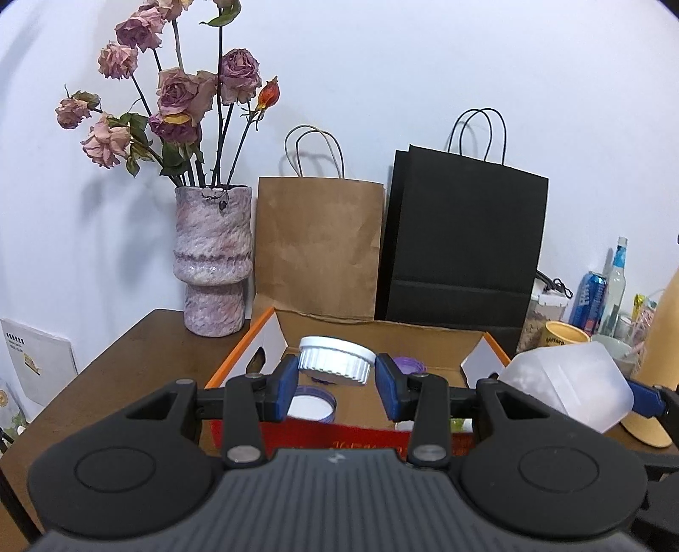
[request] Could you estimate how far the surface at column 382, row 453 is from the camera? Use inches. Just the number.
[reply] 2.4
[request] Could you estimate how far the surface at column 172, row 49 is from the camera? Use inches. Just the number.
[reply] 17.3
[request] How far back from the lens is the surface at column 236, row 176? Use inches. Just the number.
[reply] 20.8
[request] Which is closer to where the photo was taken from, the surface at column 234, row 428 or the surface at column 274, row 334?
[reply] surface at column 234, row 428
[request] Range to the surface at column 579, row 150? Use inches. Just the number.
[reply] 20.0
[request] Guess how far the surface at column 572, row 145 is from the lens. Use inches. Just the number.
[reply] 19.9
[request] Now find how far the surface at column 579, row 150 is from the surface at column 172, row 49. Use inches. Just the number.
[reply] 35.2
